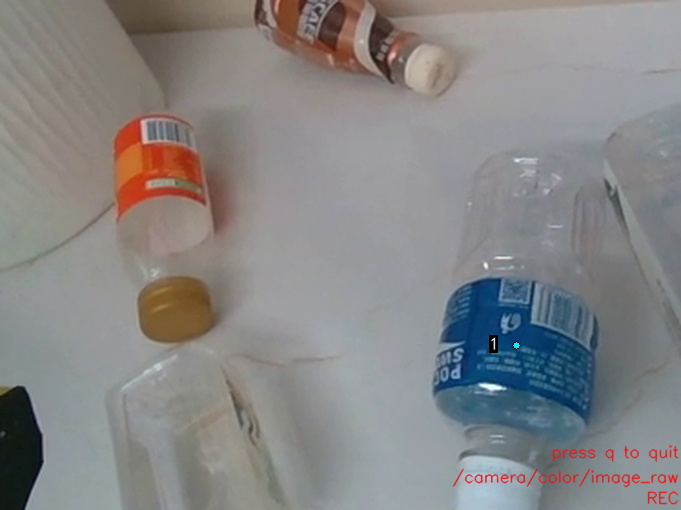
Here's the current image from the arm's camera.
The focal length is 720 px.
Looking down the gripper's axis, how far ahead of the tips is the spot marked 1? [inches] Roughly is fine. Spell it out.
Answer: Six inches.
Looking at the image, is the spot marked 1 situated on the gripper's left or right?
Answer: Right.
